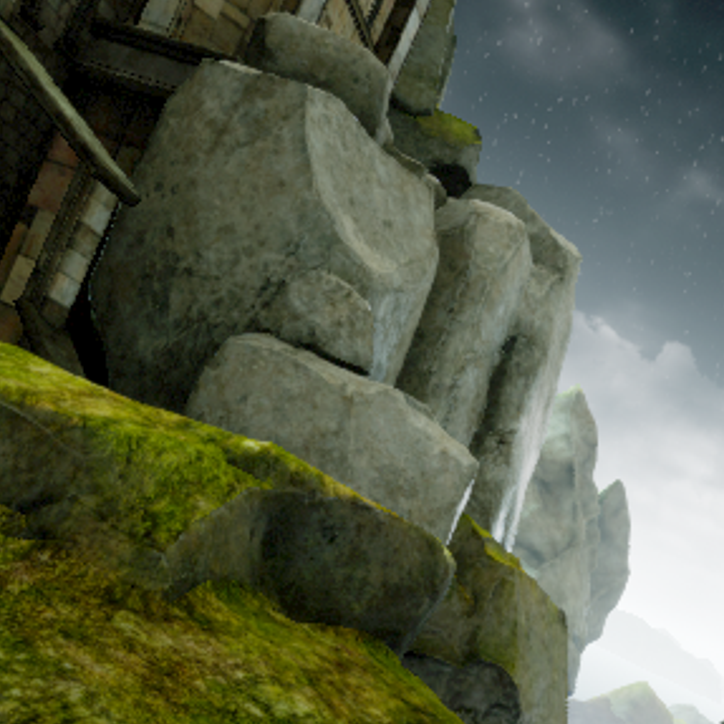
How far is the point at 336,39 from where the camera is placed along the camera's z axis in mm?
15688

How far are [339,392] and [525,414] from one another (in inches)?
360

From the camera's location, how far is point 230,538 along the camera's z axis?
223 inches

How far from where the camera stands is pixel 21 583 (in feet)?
14.4

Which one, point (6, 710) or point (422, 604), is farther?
point (422, 604)

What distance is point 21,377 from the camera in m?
6.50

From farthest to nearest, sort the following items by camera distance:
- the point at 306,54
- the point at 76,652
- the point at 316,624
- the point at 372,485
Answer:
1. the point at 306,54
2. the point at 372,485
3. the point at 316,624
4. the point at 76,652

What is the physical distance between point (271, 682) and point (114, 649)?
0.95 m

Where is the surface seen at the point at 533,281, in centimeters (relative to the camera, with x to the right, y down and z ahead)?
(435, -185, 2097)

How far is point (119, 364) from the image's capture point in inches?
525

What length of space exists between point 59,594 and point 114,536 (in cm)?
65

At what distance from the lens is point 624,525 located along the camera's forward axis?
75446mm

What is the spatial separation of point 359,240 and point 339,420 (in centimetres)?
364

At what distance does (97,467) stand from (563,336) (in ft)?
63.5

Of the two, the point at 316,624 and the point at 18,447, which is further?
the point at 316,624

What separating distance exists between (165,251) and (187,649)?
990cm

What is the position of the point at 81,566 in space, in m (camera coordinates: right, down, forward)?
(-1.69, 1.26, 4.80)

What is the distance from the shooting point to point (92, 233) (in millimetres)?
12042

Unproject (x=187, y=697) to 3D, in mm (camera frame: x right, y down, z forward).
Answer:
(-882, 1700, 3862)

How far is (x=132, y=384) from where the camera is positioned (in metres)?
13.2

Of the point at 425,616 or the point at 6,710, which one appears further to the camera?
the point at 425,616

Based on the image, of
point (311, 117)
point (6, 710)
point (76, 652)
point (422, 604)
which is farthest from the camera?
point (311, 117)

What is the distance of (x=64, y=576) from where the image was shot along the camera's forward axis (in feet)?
15.4
